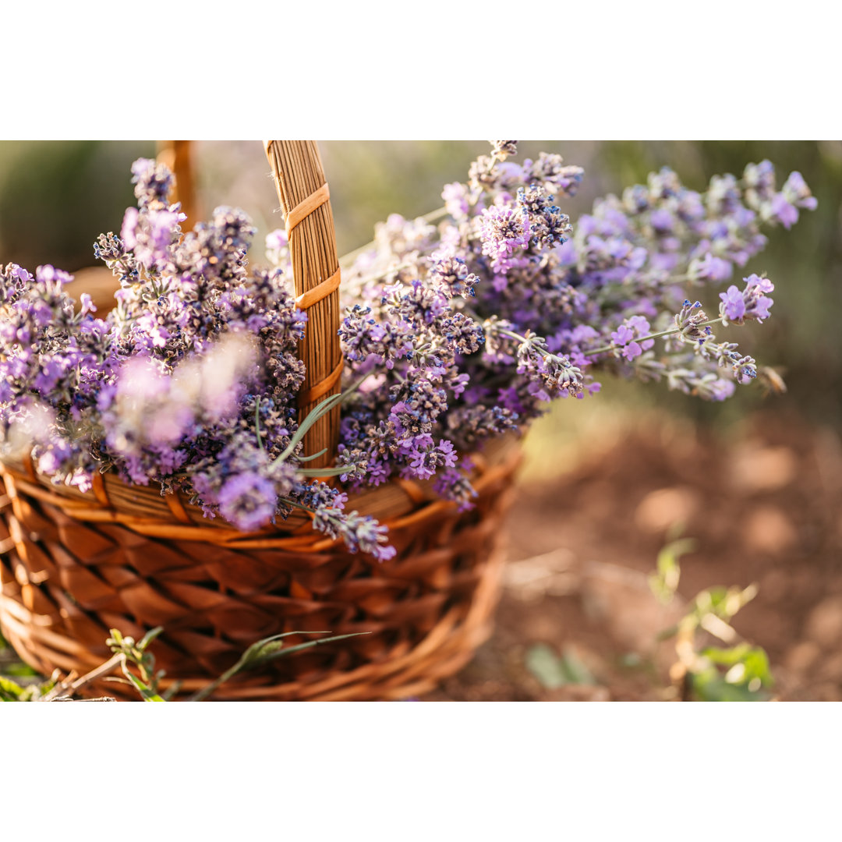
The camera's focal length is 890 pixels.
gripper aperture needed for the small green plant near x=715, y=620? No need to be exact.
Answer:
Around 7 centimeters
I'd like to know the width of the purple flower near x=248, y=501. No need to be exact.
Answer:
Around 2 centimeters
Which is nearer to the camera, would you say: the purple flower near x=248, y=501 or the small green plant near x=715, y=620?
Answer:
The purple flower
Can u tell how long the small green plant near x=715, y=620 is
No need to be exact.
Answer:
Around 10 centimeters
